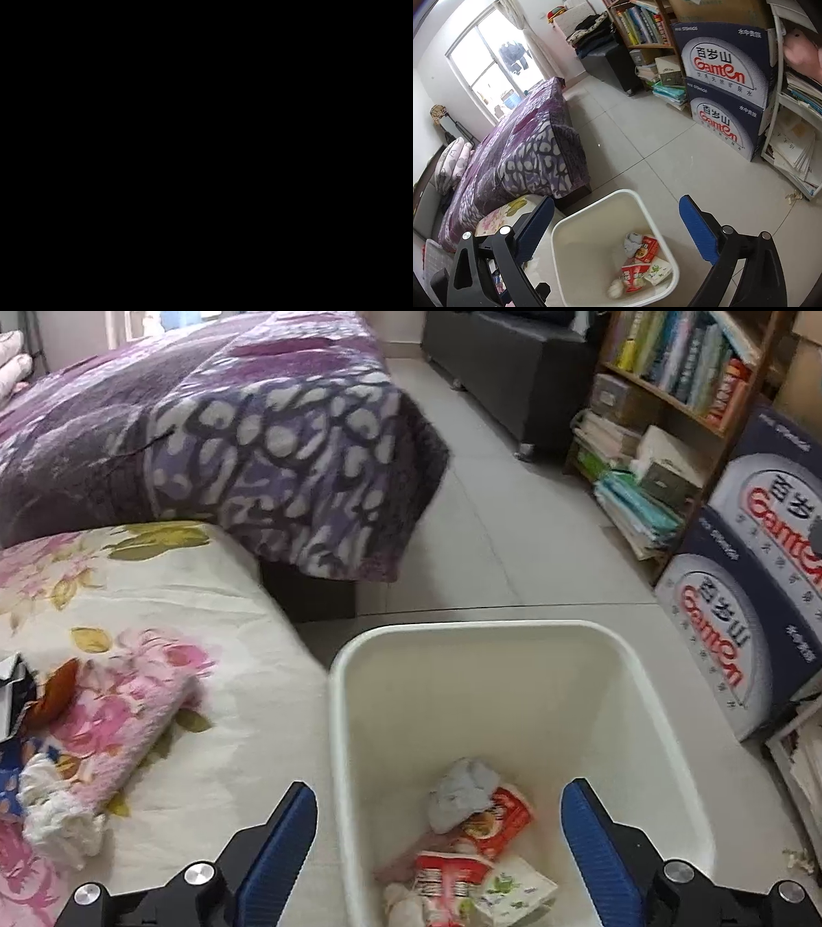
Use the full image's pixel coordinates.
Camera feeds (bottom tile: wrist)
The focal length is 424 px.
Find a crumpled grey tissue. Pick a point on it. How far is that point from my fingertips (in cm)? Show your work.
Where the fingertips would meet: pixel (438, 791), depth ≈ 13.1 cm
Crumpled grey tissue: pixel (464, 796), depth ≈ 42.6 cm
Forward = object depth − fingertip depth = 42.6 − 13.1 = 29.5 cm
Right of the fingertips ≈ 2.5 cm
Down from the fingertips ≈ 8.3 cm
Total distance = √(forward² + right² + down²) = √(29.5² + 2.5² + 8.3²) = 30.7 cm
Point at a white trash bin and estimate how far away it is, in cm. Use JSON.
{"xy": [654, 709], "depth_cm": 27.5}
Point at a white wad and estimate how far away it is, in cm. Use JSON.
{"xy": [404, 914], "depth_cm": 35.7}
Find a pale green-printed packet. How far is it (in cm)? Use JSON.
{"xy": [517, 891], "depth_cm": 39.4}
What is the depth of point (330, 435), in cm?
36.3
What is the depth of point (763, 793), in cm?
54.4
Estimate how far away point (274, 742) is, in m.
0.227
